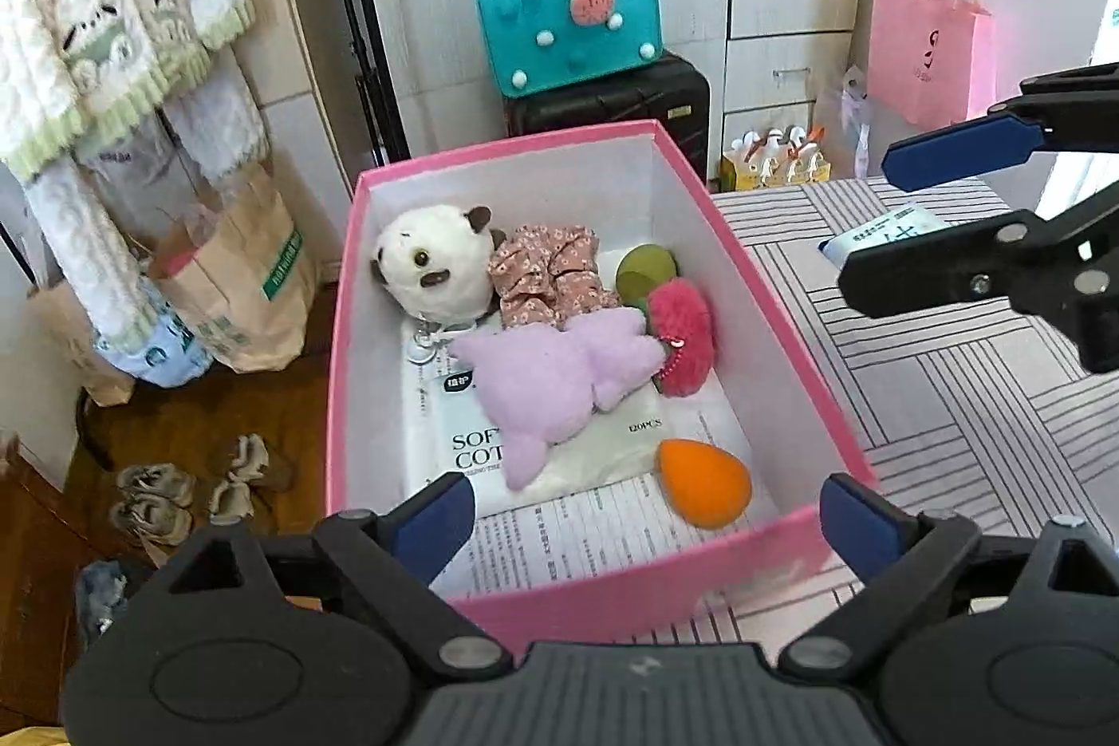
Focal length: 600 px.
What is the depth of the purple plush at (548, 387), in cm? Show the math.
Actual size ~ 10.1 cm
Opposite edges: (486, 414), (659, 340)
Apparent size = sqrt((659 - 486)**2 + (414 - 340)**2) = 188 px
Depth = focal length * actual size / apparent size = 600 * 10.1 / 188 = 32.2 cm
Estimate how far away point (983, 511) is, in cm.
30.4
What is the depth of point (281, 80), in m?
0.957
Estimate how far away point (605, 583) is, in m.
0.187
